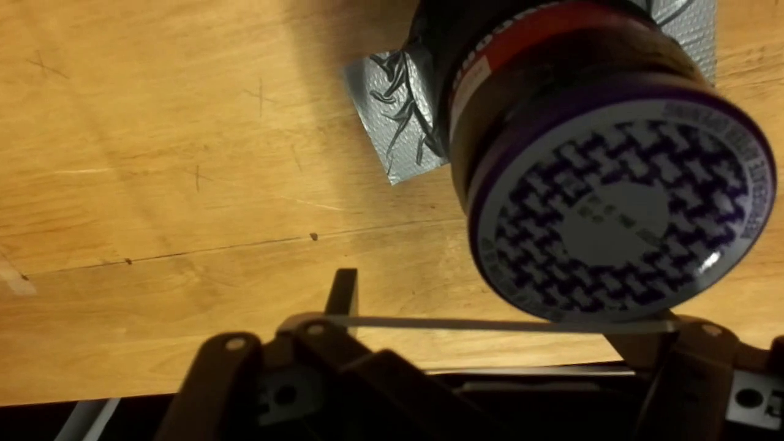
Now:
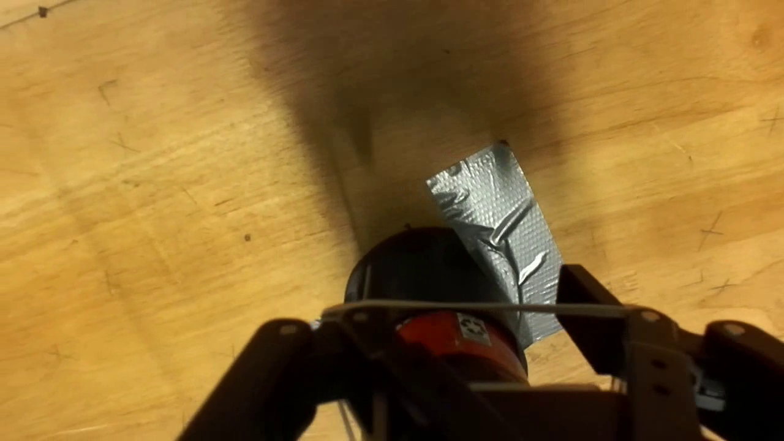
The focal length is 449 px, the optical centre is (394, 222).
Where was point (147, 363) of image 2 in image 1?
[154, 93]
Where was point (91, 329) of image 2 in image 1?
[81, 35]
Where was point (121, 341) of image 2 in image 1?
[120, 57]
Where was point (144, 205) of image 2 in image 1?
out of view
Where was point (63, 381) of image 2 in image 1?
[52, 105]
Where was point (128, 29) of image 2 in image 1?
out of view
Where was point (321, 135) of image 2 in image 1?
out of view
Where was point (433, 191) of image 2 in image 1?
out of view
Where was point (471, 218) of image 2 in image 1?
out of view
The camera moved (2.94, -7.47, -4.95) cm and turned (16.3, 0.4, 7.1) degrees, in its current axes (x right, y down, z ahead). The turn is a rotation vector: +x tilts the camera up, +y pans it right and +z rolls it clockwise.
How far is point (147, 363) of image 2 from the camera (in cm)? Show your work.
Same point in image 1: (154, 93)
Lens distortion: small
Corrected for the turn = (154, 93) rotated by (-16.3, -0.4, -7.1) degrees = (151, 253)
Parallax in y = 253 - 363 = -110 px
Pixels from centre = 253 - 222 = 31 px
Depth = (focal length * move down - pixels from centre * move ahead) / parallax = (449 * (-7.47) - 31 * (-4.95)) / (-110) = (-3354.03 - (-153.45)) / (-110) = -3200.58 / (-110) = 29.1 cm
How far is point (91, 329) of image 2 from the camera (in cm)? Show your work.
Same point in image 1: (81, 35)
Lens distortion: small
Corrected for the turn = (81, 35) rotated by (-16.3, -0.4, -7.1) degrees = (84, 208)
Parallax in y = 208 - 329 = -121 px
Pixels from centre = 208 - 222 = -14 px
Depth = (focal length * move down - pixels from centre * move ahead) / parallax = (449 * (-7.47) - (-14) * (-4.95)) / (-121) = (-3354.03 - 69.3) / (-121) = -3423.33 / (-121) = 28.3 cm
